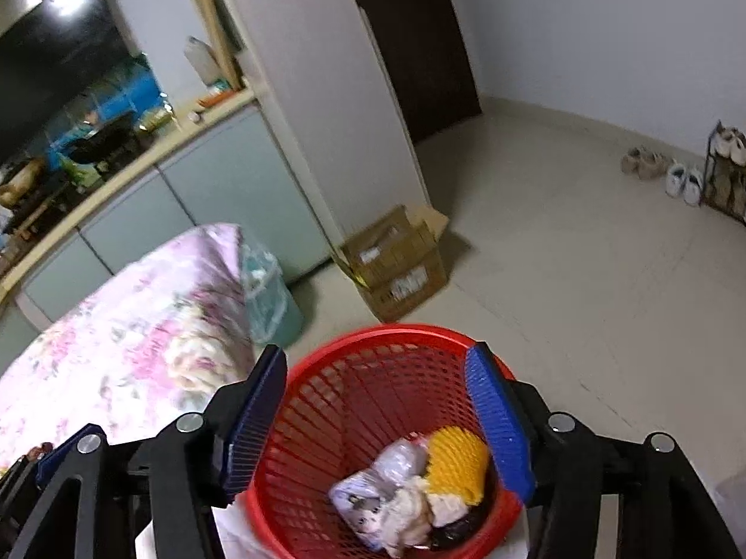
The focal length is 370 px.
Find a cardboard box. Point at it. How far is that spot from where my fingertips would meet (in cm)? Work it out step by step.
Where the fingertips would meet: pixel (379, 363), depth ≈ 12.9 cm
Cardboard box: pixel (394, 261), depth ≈ 106.8 cm
Ahead = object depth − fingertip depth = 106.8 − 12.9 = 93.9 cm
Right of the fingertips ≈ 5.2 cm
Down from the fingertips ≈ -3.7 cm
Distance = √(ahead² + right² + down²) = √(93.9² + 5.2² + (-3.7)²) = 94.1 cm
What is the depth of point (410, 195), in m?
1.183
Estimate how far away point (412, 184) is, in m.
1.169
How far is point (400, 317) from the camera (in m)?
1.176
